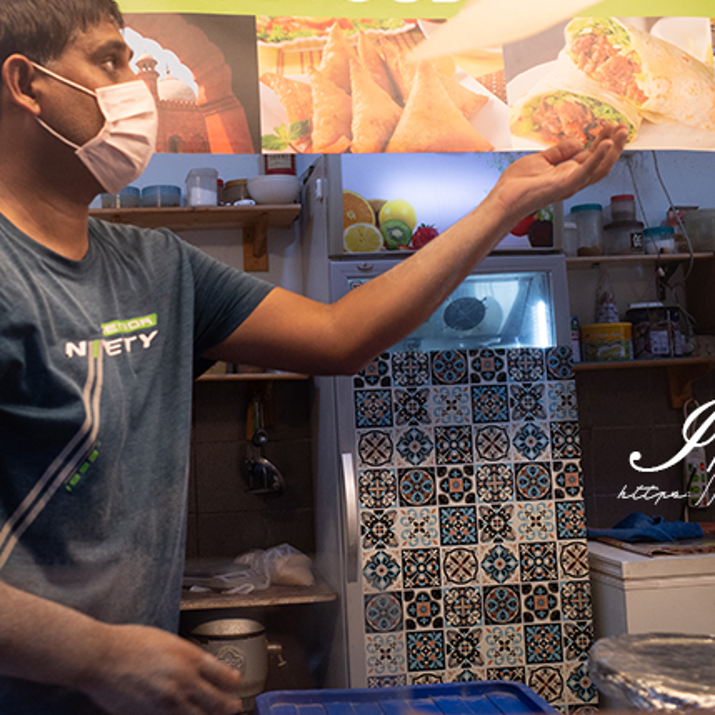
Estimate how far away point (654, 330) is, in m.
3.84
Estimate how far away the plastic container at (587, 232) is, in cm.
396.3
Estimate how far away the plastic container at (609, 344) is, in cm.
381.2
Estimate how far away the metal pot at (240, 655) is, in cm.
313.9
